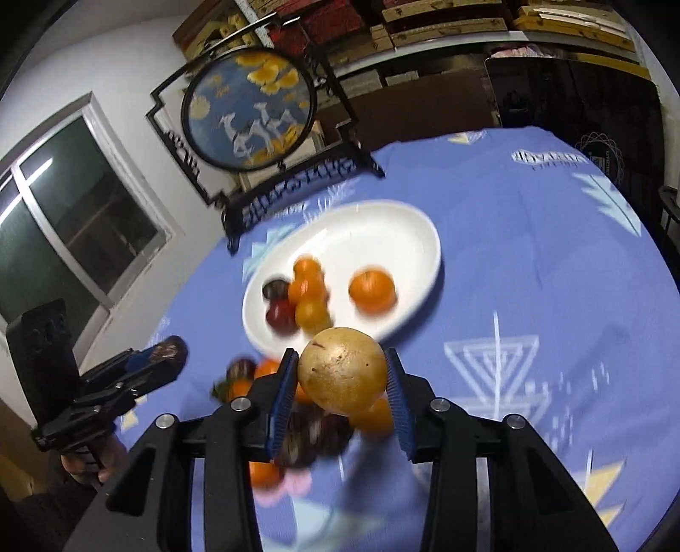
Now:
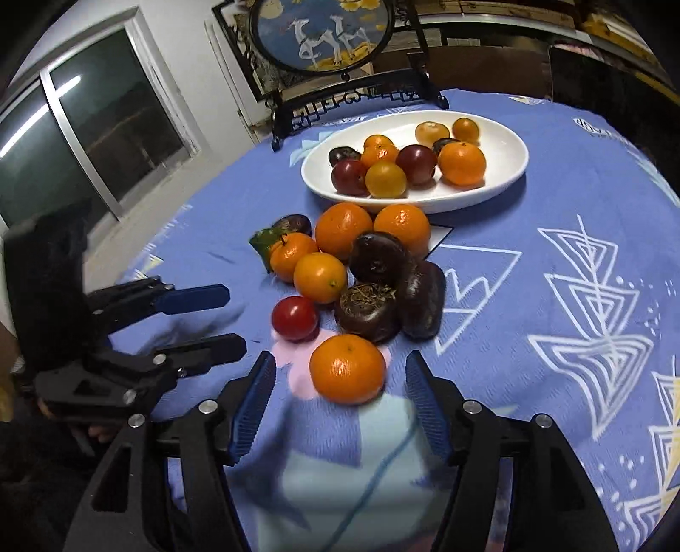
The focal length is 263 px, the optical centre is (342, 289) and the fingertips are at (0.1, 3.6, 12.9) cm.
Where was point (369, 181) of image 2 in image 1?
[298, 319]
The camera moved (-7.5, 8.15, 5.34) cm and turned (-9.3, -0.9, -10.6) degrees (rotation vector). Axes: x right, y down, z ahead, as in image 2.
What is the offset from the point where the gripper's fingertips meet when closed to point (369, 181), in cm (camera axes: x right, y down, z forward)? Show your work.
In image 1: (298, 319)
Lens distortion: too large to triangulate
Estimated depth ~ 21.6 cm
Right of the camera ~ 2.5 cm
Down from the camera ~ -9.5 cm
Offset = (right, down, depth) - fingertips = (2.5, -9.5, 21.6) - (0.1, 3.6, 12.9) = (2.4, -13.1, 8.7) cm
If I closed now, would that point be between the fingertips? no
